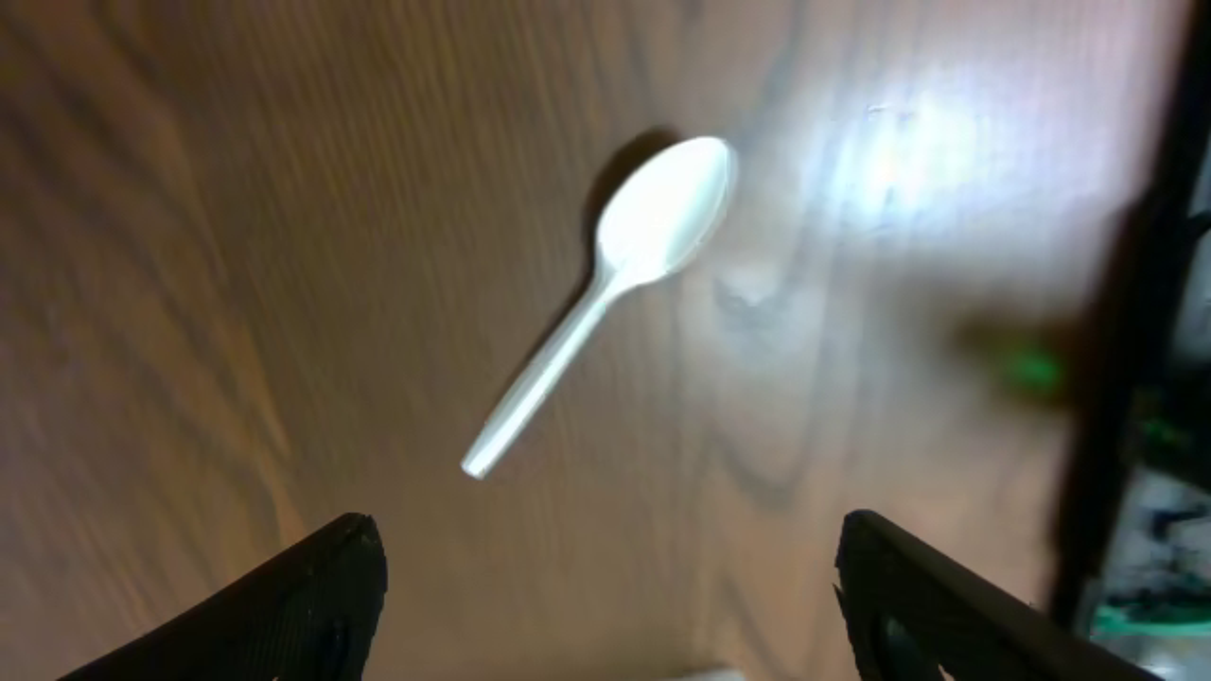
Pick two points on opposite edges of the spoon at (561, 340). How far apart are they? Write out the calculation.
Actual size ≈ 16.7 cm
Edges: (462, 464), (721, 141)
Size in the image = √((721 − 462)² + (464 − 141)²) = 414 px
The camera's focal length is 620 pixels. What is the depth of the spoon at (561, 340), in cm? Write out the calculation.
Depth = focal length × actual size / size in the image = 620 × 16.7 / 414 = 25.0 cm
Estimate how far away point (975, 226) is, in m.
0.259
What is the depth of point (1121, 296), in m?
0.286
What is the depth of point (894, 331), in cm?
27.2
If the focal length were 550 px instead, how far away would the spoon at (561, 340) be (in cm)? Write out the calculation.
Depth = focal length × actual size / size in the image = 550 × 16.7 / 414 = 22.2 cm
